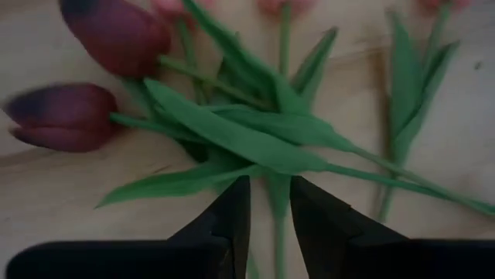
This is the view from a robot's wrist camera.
- From this vantage point, how far off is the green stem at (276,203)?
(A) 15.0 centimetres
(B) 27.0 centimetres
- (A) 15.0 centimetres
- quick one: wrist camera frame, up or down for the fingers to point at the green stem at (276,203)
(A) up
(B) down
- (B) down
- How far do the fingertips need to slide left or right to match up with the green stem at (276,203) (centimeters)?
- 0.6 centimetres to the right
